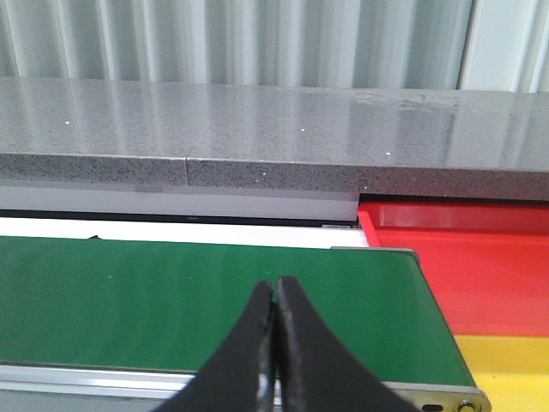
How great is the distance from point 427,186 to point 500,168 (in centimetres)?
8.6

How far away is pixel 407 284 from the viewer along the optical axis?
0.34 meters

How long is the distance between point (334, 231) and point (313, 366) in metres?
0.49

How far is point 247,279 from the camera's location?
1.106 feet

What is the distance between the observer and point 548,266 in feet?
1.58

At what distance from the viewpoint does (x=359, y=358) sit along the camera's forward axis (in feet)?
0.87

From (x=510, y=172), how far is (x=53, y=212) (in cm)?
59.3

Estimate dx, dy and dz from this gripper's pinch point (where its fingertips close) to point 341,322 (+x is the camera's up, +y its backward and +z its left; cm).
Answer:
(-5.6, -17.7, -4.6)

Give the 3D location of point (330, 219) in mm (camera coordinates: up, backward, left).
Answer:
(-32, -575, -80)

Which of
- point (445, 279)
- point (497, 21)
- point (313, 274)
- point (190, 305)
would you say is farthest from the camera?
point (497, 21)

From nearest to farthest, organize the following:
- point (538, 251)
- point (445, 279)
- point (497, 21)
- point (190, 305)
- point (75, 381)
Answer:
point (75, 381) → point (190, 305) → point (445, 279) → point (538, 251) → point (497, 21)

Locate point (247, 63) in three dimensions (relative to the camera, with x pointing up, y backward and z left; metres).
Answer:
(0.298, -0.955, 0.055)

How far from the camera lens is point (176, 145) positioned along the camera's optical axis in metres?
0.58

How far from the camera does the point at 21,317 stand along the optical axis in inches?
11.55

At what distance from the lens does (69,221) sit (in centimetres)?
57.5

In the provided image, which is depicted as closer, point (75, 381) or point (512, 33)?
point (75, 381)

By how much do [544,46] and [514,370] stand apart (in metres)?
0.82

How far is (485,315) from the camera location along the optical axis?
40.2 centimetres

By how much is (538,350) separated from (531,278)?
14.9 cm

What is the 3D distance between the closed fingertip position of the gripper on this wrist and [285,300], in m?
0.02

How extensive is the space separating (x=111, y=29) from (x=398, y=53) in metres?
0.64

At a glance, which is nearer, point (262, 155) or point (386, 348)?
point (386, 348)

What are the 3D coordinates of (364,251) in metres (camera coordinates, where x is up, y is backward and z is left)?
(-0.050, -0.377, -0.083)

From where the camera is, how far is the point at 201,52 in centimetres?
95.2

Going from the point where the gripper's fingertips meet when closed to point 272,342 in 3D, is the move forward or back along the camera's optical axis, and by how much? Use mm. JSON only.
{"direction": "back", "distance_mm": 32}

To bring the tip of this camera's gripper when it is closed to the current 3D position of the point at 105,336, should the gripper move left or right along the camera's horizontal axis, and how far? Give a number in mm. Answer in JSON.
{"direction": "left", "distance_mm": 111}

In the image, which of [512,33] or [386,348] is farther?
[512,33]
